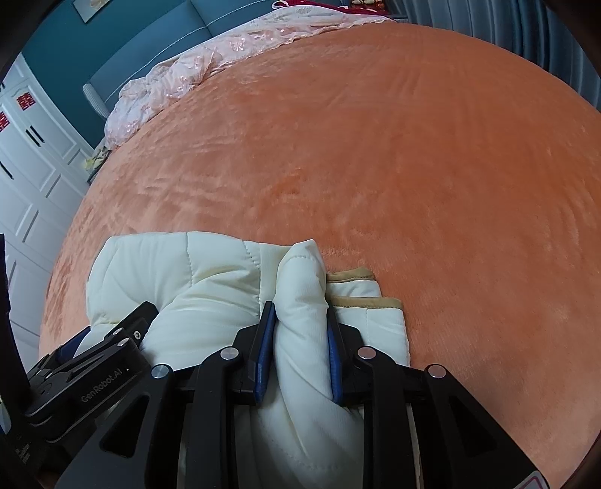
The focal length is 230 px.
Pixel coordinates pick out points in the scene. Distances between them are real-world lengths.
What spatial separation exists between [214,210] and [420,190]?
0.178 meters

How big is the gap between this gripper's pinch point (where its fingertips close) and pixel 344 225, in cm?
6.3

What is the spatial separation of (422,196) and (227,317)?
141mm

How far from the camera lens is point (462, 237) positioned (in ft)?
0.376

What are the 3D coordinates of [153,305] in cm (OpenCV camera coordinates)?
(-10.2, 3.6, 13.2)

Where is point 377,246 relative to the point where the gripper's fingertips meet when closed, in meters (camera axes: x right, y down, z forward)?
(0.043, -0.040, 0.004)

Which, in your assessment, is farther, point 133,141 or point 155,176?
point 133,141

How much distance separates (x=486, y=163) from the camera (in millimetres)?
133

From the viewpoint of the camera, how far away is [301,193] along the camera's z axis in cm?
17.8

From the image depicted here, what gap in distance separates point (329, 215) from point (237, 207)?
0.087 metres

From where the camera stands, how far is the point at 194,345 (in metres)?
0.097

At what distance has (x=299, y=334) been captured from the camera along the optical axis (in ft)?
0.299

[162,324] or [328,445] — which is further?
[162,324]

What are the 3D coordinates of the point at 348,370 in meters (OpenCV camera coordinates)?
(0.016, 0.041, 0.073)

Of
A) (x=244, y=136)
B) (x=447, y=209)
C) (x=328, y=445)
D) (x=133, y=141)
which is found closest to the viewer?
(x=328, y=445)

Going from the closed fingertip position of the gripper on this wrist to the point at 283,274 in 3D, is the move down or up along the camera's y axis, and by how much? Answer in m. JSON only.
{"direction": "up", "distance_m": 0.025}

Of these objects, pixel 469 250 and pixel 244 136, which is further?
pixel 244 136

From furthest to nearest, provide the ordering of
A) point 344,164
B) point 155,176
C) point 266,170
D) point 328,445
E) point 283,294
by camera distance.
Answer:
1. point 155,176
2. point 266,170
3. point 344,164
4. point 283,294
5. point 328,445

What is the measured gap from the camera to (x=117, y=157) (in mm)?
729

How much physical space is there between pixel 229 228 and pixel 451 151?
0.651ft

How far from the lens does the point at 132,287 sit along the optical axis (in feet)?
0.450

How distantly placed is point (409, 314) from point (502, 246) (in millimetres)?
74

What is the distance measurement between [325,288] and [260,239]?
0.240 ft

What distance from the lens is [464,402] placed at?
0.047 metres

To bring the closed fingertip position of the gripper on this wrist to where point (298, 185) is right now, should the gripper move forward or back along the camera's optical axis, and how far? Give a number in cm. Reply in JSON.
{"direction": "forward", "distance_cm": 5.5}

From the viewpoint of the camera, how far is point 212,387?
58 mm

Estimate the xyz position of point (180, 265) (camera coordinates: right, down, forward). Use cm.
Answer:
(-7.5, 0.8, 12.9)
